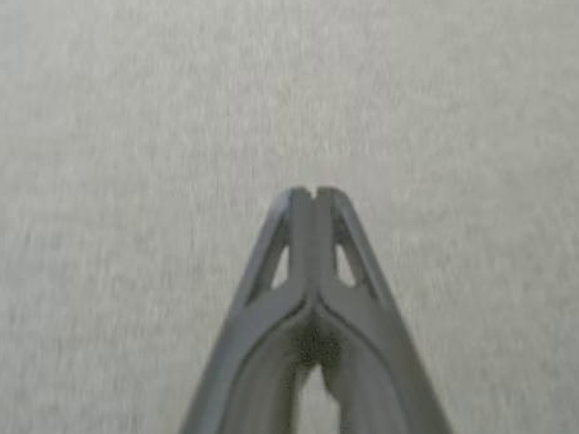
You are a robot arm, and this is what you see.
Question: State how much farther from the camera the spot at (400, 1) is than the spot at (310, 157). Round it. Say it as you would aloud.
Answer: six centimetres

